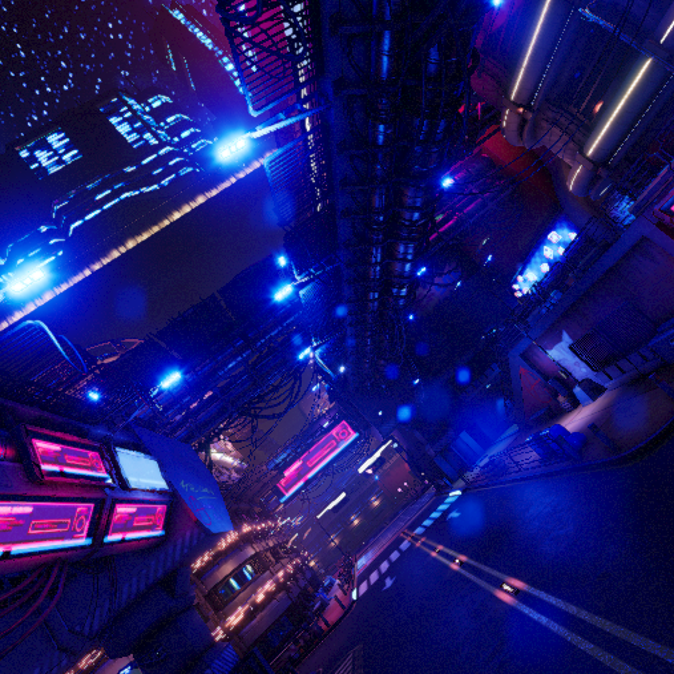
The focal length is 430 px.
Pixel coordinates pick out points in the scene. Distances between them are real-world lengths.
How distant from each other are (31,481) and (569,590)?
12414 millimetres

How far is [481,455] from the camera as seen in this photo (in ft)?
122

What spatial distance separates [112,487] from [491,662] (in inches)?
453

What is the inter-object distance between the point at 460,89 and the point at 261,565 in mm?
34264

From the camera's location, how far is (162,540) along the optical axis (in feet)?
56.7

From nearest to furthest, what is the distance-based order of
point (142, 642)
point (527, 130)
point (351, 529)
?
1. point (142, 642)
2. point (527, 130)
3. point (351, 529)

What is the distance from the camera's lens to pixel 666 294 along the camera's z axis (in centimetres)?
1462

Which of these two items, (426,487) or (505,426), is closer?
(505,426)

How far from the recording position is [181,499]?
18009mm

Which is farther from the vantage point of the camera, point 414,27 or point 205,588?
point 205,588

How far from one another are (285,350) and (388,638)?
18.7 metres

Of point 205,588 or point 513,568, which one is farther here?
point 205,588

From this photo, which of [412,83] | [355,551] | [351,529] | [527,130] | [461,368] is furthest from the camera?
[351,529]

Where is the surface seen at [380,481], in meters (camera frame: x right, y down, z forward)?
(8.26, 26.84, 76.92)

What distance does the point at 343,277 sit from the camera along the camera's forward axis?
788 inches

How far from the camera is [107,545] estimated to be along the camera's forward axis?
1340 cm

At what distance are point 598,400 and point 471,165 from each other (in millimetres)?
23527

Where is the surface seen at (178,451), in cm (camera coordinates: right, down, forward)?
(-828, 610, 2294)

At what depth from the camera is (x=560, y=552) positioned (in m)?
10.2

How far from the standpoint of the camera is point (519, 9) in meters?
19.3

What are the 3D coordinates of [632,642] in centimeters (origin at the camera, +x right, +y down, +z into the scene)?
(448, 465, 594)

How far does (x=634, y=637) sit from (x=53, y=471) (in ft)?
42.4

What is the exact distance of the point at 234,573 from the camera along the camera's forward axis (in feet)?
105
